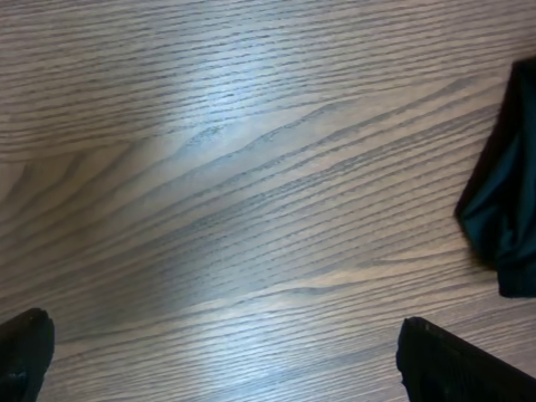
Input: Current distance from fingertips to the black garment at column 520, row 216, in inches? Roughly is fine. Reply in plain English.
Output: The black garment at column 520, row 216 sits 11 inches from the gripper's fingertips.
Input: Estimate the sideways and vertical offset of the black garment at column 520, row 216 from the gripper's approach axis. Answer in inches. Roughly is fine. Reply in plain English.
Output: To center the black garment at column 520, row 216 on the tool axis, the gripper moves 8 inches to the right and 2 inches down.
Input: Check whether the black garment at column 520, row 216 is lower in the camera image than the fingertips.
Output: No.
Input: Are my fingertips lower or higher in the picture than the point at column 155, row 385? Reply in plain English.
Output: In the picture, the fingertips appear higher than the point at column 155, row 385.
